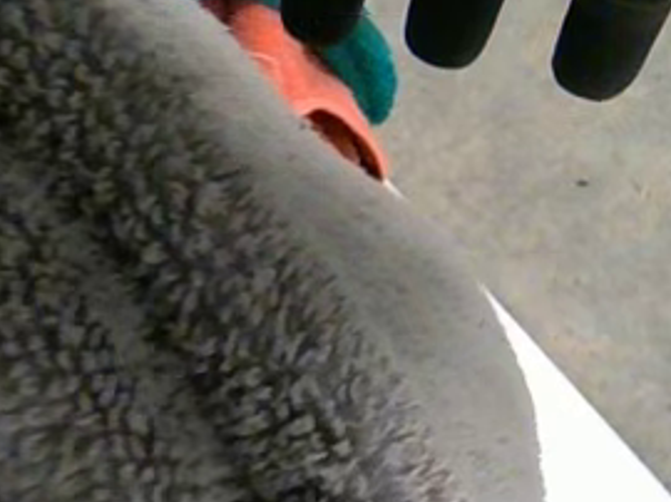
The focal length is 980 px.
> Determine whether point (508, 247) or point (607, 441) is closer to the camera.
point (607, 441)
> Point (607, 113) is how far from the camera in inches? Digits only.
29.9
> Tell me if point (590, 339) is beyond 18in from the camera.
Yes
